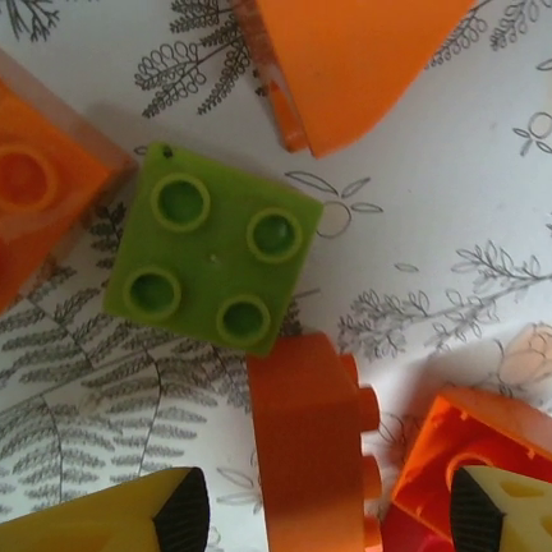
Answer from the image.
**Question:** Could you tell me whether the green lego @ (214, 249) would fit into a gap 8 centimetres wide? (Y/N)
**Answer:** Y

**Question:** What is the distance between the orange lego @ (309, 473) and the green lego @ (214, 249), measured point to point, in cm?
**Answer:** 4.4

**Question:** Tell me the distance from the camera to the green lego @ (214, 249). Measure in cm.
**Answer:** 8.6

